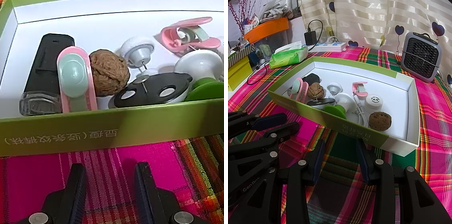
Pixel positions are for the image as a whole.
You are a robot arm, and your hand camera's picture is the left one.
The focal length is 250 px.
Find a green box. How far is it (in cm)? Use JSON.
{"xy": [69, 134], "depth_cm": 12.3}
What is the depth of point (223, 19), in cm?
22.6
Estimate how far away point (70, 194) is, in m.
0.093
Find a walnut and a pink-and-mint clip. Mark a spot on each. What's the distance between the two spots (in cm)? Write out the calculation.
Walnut: at (107, 73), depth ~ 14.4 cm
Pink-and-mint clip: at (75, 83), depth ~ 12.5 cm
Offset across the image ~ 1.8 cm
Depth offset = 14.4 - 12.5 = 1.9 cm
Straight-line distance = sqrt(offset across the image**2 + depth offset**2) = sqrt(1.8**2 + 1.9**2) = 2.6 cm
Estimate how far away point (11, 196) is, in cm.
12.1
